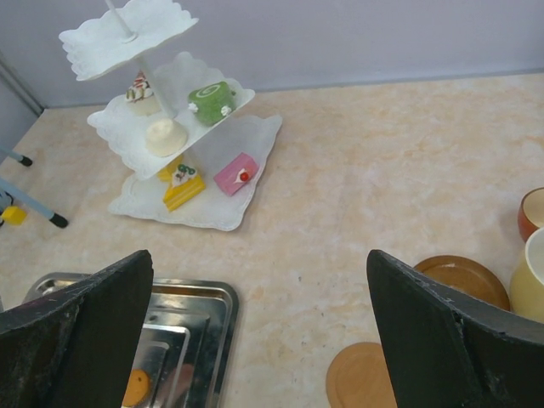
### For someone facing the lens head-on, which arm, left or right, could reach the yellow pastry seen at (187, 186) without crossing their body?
Right.

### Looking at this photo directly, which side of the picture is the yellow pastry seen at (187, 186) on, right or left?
Left.

